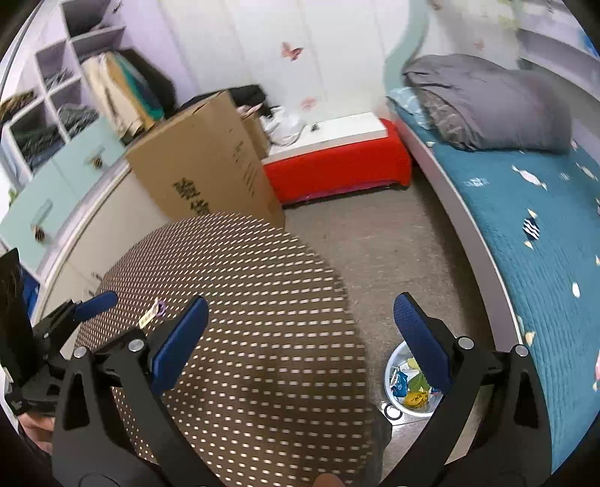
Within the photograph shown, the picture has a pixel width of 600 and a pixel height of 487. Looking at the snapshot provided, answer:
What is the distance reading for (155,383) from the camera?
1.98 inches

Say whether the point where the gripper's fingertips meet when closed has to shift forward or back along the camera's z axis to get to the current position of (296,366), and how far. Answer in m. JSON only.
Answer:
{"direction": "forward", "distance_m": 0.053}

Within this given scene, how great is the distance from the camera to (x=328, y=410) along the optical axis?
0.15m

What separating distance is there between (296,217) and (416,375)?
3.486 feet

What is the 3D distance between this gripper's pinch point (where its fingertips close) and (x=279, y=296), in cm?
11.6

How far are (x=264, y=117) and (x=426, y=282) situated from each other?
1158 mm

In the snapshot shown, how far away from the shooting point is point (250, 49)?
99.7 centimetres

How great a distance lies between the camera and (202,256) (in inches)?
12.53

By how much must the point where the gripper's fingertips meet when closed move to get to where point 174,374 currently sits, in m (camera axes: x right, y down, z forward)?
(-0.048, 0.017, -0.066)

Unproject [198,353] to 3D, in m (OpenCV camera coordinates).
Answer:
(-0.115, 0.138, 0.213)

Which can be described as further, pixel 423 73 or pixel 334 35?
pixel 334 35

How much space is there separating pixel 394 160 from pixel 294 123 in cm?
59.1

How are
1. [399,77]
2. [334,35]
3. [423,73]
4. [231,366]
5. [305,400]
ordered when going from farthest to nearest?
[399,77] → [334,35] → [423,73] → [231,366] → [305,400]

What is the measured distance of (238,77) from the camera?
3.694ft

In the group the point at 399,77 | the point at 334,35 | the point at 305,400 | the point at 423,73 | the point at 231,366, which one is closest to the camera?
the point at 305,400

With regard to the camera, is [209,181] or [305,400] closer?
[305,400]

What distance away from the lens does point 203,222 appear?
380mm

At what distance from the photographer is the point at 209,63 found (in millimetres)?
1030

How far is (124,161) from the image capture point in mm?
850

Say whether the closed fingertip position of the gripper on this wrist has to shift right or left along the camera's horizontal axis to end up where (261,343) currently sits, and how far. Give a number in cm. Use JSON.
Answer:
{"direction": "left", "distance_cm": 4.1}

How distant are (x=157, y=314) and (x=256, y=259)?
0.566 feet

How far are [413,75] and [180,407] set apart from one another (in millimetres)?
1446

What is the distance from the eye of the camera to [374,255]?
1056mm

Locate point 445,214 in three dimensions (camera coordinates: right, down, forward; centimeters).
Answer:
(77.0, -8.7, 106.7)

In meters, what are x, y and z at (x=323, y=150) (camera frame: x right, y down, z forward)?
(0.115, -0.419, 1.147)

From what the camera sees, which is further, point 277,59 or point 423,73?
point 277,59

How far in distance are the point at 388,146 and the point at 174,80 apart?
1320 mm
